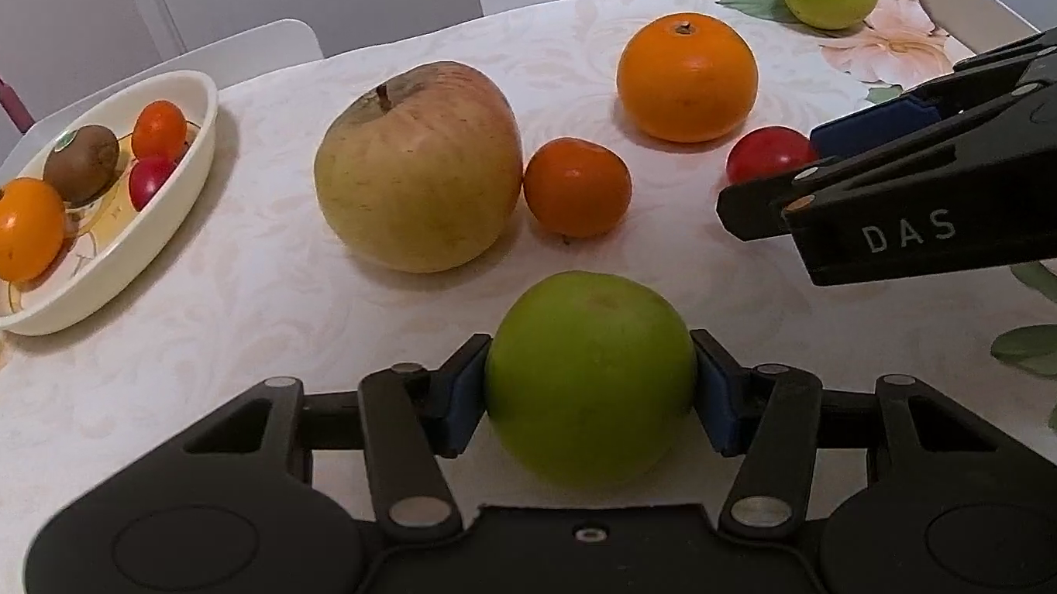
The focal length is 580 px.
the small orange fruit at (686, 75) width across:
6 centimetres.
shallower of the large green fruit at (592, 358) and the white bowl at (115, 242):
The large green fruit.
the large green fruit at (592, 358) width estimate:
4 centimetres.
range to the small orange fruit at (686, 75):
21 centimetres.
